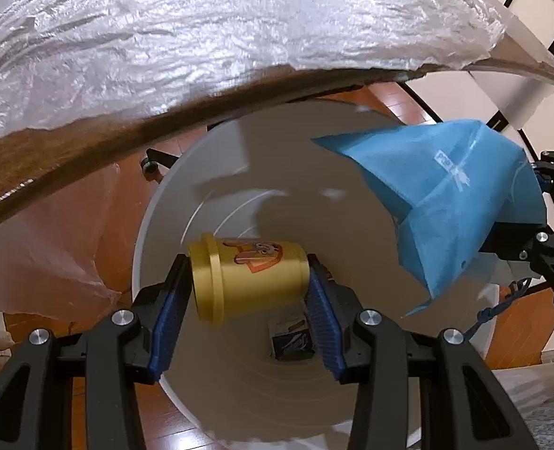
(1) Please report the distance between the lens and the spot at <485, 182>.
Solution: About 8.6 cm.
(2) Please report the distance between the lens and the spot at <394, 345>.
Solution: About 7.0 cm.
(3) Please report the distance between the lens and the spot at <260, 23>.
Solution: About 9.2 cm.
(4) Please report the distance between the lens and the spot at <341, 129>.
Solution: About 21.5 cm.
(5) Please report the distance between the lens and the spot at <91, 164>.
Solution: About 6.8 cm.
